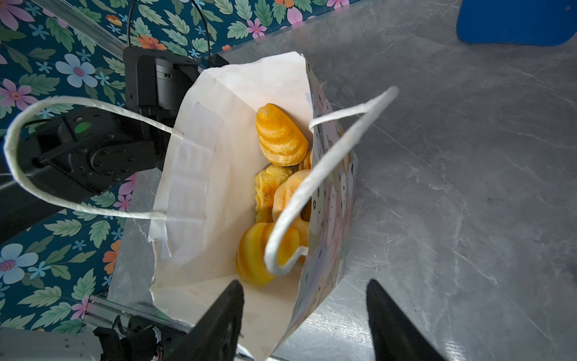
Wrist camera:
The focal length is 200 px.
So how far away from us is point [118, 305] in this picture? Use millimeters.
approx. 555 millimeters
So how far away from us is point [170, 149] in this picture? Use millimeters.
approx. 195 millimeters
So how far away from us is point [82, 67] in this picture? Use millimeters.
approx. 616 millimeters
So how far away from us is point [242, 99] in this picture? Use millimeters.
approx. 240 millimeters
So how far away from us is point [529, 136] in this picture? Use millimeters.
approx. 303 millimeters
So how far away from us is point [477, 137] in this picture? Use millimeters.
approx. 328 millimeters
